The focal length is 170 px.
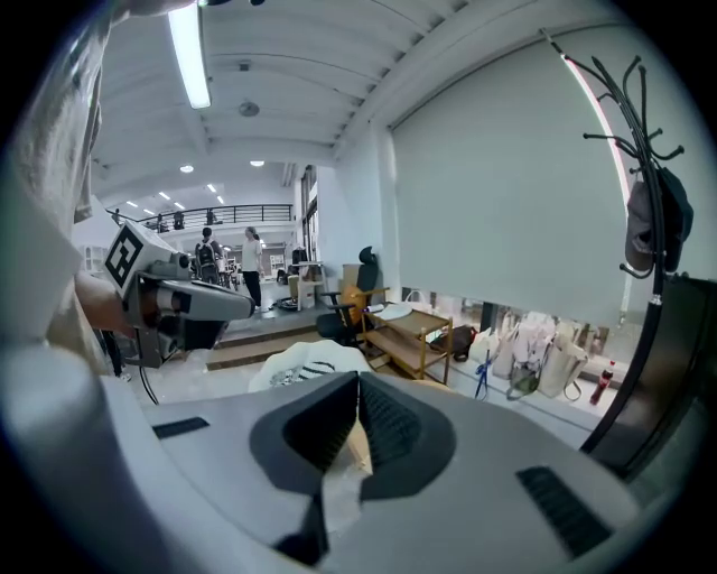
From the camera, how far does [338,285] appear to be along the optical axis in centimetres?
282.3

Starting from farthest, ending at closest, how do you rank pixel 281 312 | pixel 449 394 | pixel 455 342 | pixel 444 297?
pixel 281 312 → pixel 444 297 → pixel 455 342 → pixel 449 394

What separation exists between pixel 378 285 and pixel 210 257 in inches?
124.42

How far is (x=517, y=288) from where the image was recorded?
2.715 ft

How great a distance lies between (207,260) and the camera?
2494 mm

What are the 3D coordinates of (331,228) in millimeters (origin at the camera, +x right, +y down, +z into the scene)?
(-572, -1099, 2948)

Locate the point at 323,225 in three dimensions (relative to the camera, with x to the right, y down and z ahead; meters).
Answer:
(-0.824, -1.315, 3.378)

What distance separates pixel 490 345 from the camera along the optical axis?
0.88 meters

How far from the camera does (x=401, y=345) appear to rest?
1.18 meters

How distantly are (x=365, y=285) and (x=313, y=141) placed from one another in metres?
2.43

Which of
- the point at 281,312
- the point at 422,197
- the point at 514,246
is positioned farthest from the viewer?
the point at 281,312

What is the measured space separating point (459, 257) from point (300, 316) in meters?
2.27

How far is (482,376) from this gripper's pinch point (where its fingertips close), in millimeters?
1176

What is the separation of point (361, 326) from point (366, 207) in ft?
4.30

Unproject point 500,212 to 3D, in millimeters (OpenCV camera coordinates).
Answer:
(874, -483, 845)

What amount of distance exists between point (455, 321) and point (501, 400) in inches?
39.89

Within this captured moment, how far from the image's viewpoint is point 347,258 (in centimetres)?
242.5

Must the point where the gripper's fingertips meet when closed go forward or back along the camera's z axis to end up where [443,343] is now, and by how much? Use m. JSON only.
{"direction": "forward", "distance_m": 0.991}

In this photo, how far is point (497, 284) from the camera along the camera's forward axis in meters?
0.94

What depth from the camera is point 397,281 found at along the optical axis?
179.9 centimetres

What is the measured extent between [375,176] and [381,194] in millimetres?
231

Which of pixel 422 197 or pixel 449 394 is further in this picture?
pixel 422 197

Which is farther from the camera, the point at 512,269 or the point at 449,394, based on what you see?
the point at 512,269

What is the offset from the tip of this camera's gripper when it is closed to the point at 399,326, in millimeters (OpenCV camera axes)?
(221, 169, 848)

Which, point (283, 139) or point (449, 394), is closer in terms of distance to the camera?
point (449, 394)

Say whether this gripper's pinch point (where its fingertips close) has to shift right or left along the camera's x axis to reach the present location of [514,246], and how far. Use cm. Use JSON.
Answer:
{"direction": "right", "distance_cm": 93.0}

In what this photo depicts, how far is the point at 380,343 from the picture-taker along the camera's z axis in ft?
4.08
